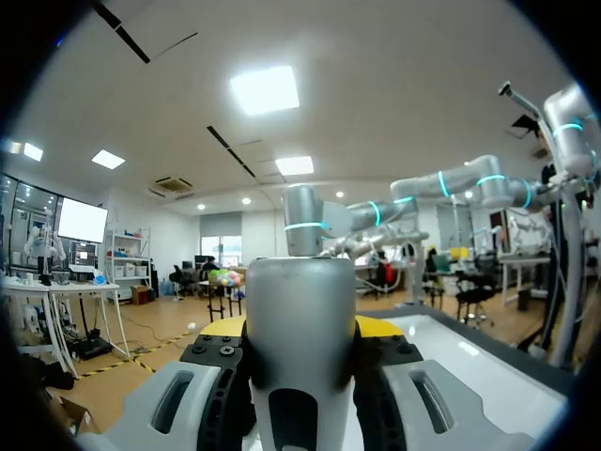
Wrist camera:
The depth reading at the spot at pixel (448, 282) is 309 cm.
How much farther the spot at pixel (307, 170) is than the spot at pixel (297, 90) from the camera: 188 cm.
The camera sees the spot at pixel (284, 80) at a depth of 145 cm.
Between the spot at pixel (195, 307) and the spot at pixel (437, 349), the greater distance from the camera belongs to the spot at pixel (195, 307).
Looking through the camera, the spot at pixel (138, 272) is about 321 cm away.
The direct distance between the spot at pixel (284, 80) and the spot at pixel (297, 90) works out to 25 cm.
